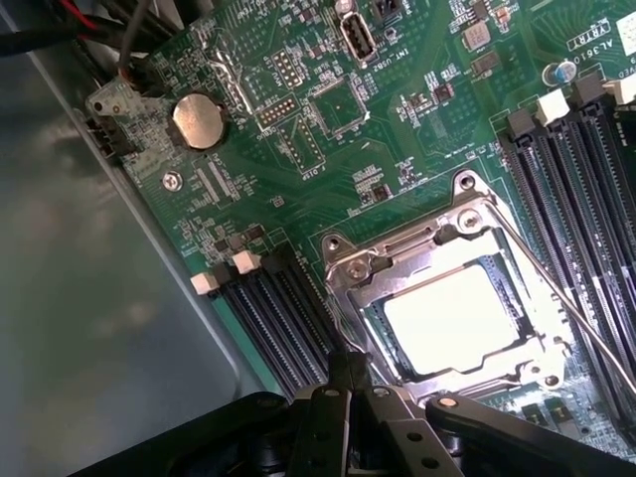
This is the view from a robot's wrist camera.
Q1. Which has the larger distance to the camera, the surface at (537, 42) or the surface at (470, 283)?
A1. surface at (470, 283)

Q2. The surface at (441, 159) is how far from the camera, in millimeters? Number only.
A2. 144

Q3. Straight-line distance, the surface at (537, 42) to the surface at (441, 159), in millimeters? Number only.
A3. 47

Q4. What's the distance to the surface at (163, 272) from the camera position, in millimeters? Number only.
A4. 162

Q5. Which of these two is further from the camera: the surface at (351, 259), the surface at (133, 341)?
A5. surface at (351, 259)

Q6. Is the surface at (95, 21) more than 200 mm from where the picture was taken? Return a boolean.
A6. False

